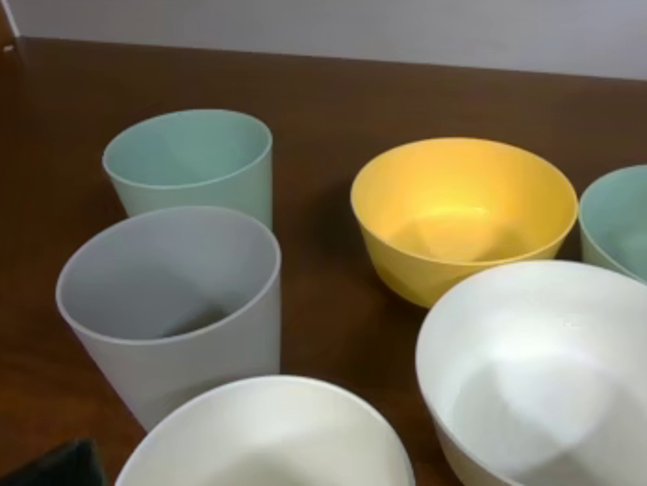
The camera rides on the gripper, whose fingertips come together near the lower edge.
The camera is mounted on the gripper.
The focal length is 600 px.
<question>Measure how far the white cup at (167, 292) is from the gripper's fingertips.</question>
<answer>About 19.3 centimetres.</answer>
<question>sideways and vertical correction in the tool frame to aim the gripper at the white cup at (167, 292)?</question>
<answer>10.1 centimetres left; 5.6 centimetres down.</answer>
